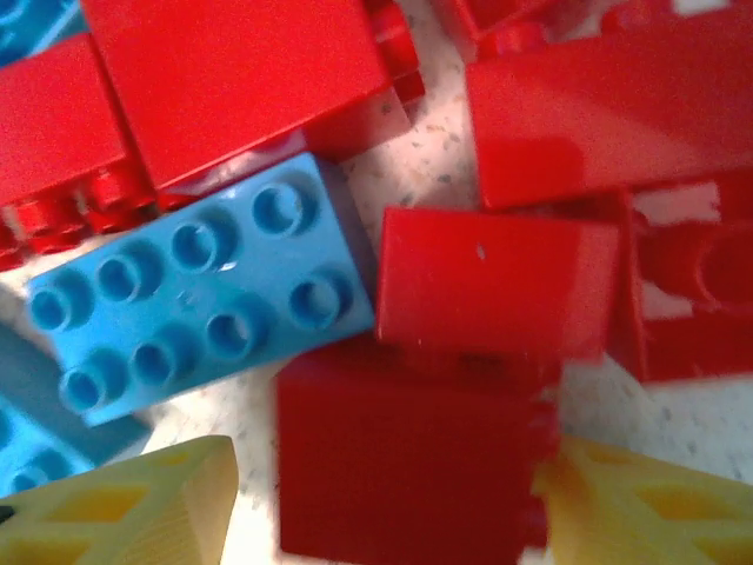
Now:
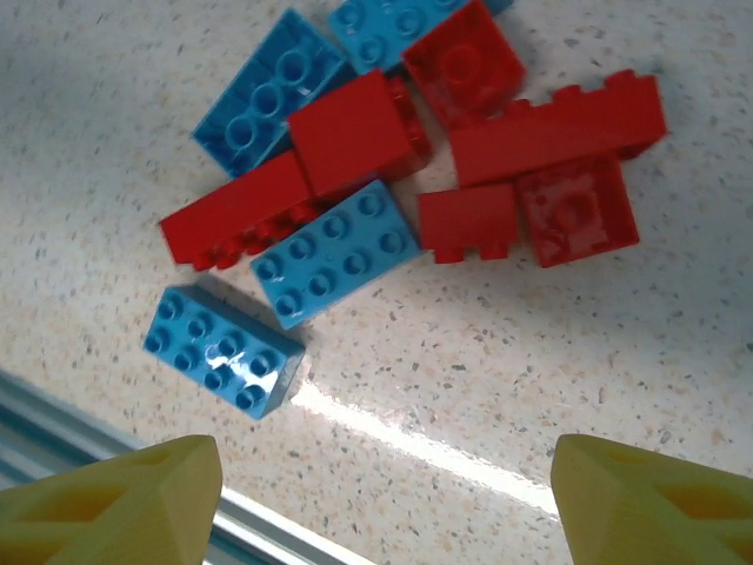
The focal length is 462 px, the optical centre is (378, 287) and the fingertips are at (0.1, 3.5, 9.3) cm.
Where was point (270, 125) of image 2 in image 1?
out of view
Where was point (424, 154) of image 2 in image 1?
[408, 99]
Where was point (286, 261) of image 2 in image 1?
[97, 295]
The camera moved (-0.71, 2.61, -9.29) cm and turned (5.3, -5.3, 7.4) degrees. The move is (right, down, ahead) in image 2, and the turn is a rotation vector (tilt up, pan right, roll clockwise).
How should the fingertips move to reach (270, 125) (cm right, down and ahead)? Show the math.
Same point in image 1: out of view, so can't triangulate
Depth ≈ 18.1 cm
Right of the camera = (x - centre x) · depth / focal length = (270 - 378) · 18.1 / 462 = -4.2 cm
Down from the camera = (y - centre y) · depth / focal length = (125 - 287) · 18.1 / 462 = -6.3 cm
Offset = (right, down, depth) - fingertips = (-4.2, -6.3, 18.1) - (0.1, 3.5, 9.3) = (-4.3, -9.8, 8.8) cm
If I closed now, would that point be between the fingertips? no
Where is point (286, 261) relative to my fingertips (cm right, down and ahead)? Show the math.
Same point in image 1: (97, 295)
Lens distortion: small
Corrected for the turn = (97, 295) rotated by (-5.3, 5.3, -7.4) degrees = (156, 368)
Shift in x = 156 - 286 = -130 px
Pixels from centre = 156 - 378 = -222 px
Depth = (focal length · move right - pixels from centre · move ahead) / shift = (462 · (-0.71) - (-222) · (-9.29)) / (-130) = (-328.02 - 2062.38) / (-130) = -2390.4 / (-130) = 18.4 cm
Right of the camera = (x - centre x) · depth / focal length = (286 - 378) · 18.4 / 462 = -3.7 cm
Down from the camera = (y - centre y) · depth / focal length = (261 - 287) · 18.4 / 462 = -1.0 cm
Offset = (right, down, depth) - fingertips = (-3.7, -1.0, 18.4) - (0.1, 3.5, 9.3) = (-3.8, -4.5, 9.1) cm
If I closed now, would that point be between the fingertips? no
